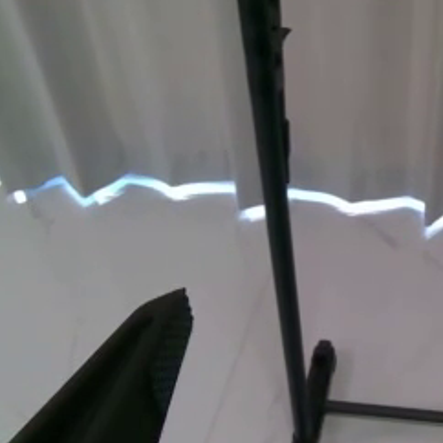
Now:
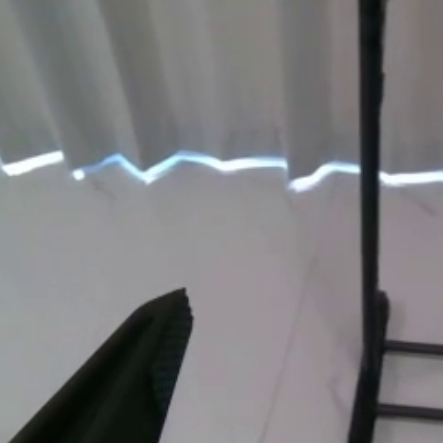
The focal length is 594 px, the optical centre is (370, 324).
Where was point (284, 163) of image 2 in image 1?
[233, 189]
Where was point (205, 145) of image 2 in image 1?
[153, 168]
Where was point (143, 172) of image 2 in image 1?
[85, 198]
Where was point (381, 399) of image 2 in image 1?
out of view
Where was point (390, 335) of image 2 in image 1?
[333, 394]
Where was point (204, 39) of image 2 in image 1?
[142, 56]
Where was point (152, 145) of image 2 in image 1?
[93, 168]
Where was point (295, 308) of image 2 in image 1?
[233, 358]
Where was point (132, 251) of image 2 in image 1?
[62, 290]
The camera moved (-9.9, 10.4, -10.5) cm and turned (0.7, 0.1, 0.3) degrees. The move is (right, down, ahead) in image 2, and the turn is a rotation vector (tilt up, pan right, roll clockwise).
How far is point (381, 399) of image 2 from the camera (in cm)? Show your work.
In image 1: out of view, so can't triangulate
Estimated depth ~ 99.1 cm
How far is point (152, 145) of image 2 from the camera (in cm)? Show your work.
In image 1: (93, 168)
Lens distortion: small
Without the rotation = (93, 168) rotated by (-0.7, -0.1, -0.3) degrees = (92, 177)
Disparity in x = 92 - 152 = -60 px
Pixels from centre = 92 - 370 = -278 px
Depth = (focal length * move right - pixels from centre * move ahead) / disparity = (594 * (-9.9) - (-278) * (-10.5)) / (-60) = (-5880.6 - 2919) / (-60) = -8799.6 / (-60) = 146.7 cm
